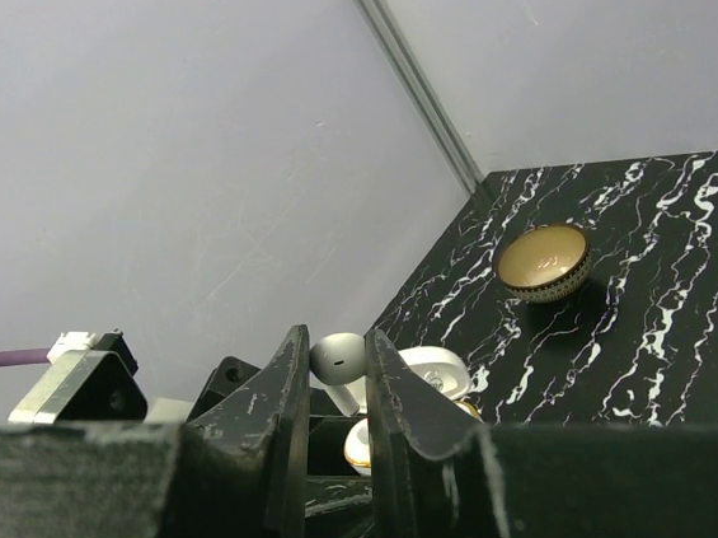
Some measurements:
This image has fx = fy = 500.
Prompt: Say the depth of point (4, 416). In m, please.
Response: around 0.550 m

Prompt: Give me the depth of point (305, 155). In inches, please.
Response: around 29.4 in

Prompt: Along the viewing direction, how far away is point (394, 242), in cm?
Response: around 85.8 cm

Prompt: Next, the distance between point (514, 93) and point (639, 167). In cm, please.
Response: around 21.1 cm

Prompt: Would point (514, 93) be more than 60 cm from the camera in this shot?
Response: yes

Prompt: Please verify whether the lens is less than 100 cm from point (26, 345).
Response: yes

